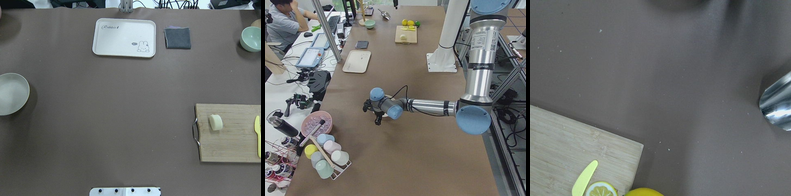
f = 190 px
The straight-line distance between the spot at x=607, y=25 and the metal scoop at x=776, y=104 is 32 cm.
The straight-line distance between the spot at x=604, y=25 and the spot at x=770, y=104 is 32 cm.
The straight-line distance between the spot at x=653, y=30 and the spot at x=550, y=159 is 30 cm.
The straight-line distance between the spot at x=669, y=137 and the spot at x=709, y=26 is 20 cm.
